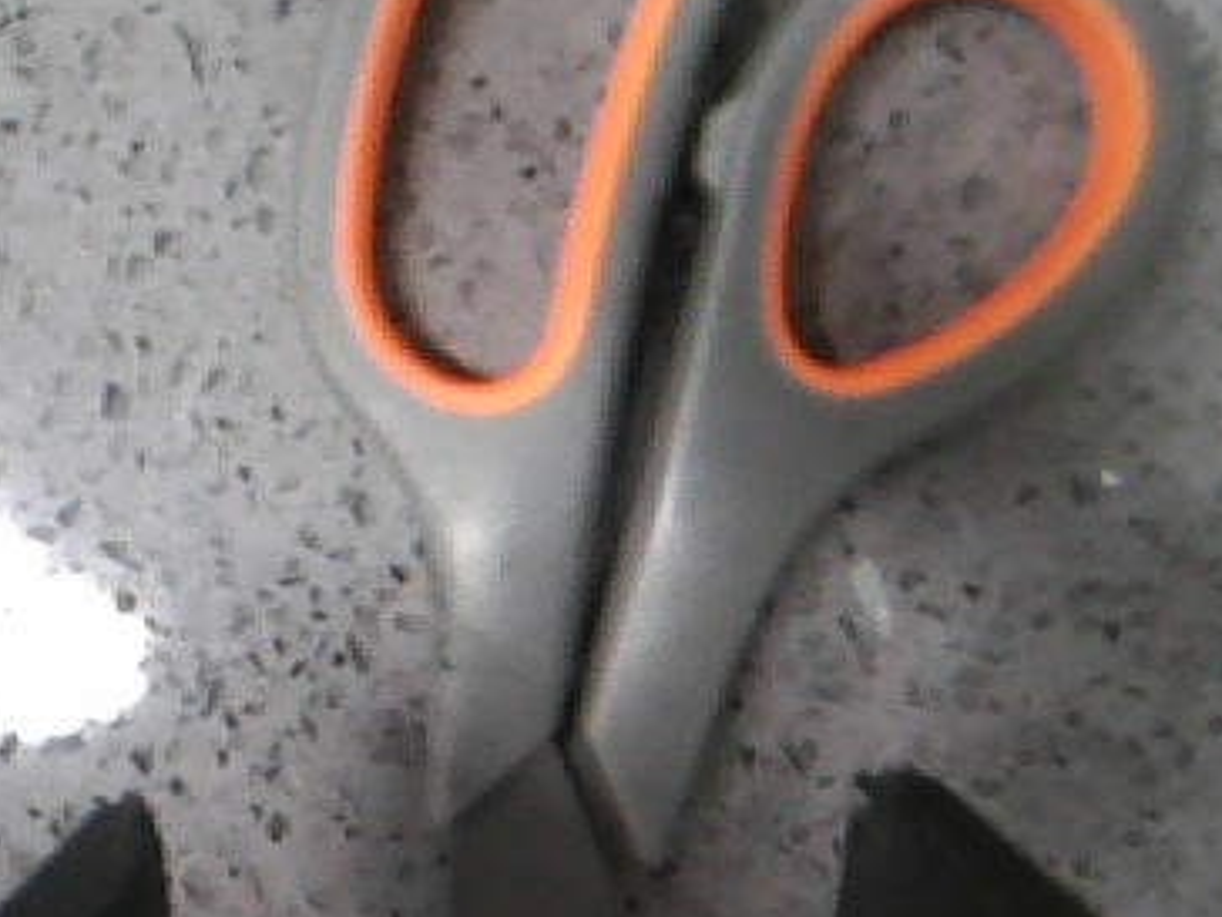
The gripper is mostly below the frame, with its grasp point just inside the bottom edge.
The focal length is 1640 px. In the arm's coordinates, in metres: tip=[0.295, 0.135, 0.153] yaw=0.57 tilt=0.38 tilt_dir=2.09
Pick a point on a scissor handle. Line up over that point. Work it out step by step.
Scissor handle: pixel (505, 451)
Where the gripper would land: (522, 820)
Offset right in the picture ≈ -0.001 m
Offset up in the picture ≈ 0.034 m
Picture right, in the arm's axes = (cos(yaw), sin(yaw)) = (cos(0.57), sin(0.57)) = (0.842, 0.540)
Picture up, in the arm's axes = (-sin(yaw), cos(yaw)) = (-0.540, 0.842)
Move = offset right × picture right + offset up × picture up = -0.001 × (0.842, 0.540) + 0.034 × (-0.540, 0.842) = (-0.019, 0.028) m
Goal = tip + move = (0.295, 0.135) + (-0.019, 0.028) = (0.276, 0.163) m
Distance to move = √((-0.019)² + 0.028²) = 0.034 m
Lined up before moving (within 0.02 m)? 0.034 ≥ 0.02, so no
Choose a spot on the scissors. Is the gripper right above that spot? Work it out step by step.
Scissors: pixel (595, 636)
Where the gripper would land: (522, 820)
Offset right in the picture ≈ 0.007 m
Offset up in the picture ≈ 0.016 m
Picture right, in the arm's axes = (cos(yaw), sin(yaw)) = (cos(0.57), sin(0.57)) = (0.842, 0.540)
Picture up, in the arm's axes = (-sin(yaw), cos(yaw)) = (-0.540, 0.842)
Move = offset right × picture right + offset up × picture up = 0.007 × (0.842, 0.540) + 0.016 × (-0.540, 0.842) = (-0.003, 0.017) m
Goal = tip + move = (0.295, 0.135) + (-0.003, 0.017) = (0.292, 0.152) m
Distance to move = √((-0.003)² + 0.017²) = 0.017 m
Lined up (within 0.02 m)? 0.017 < 0.02, so yes
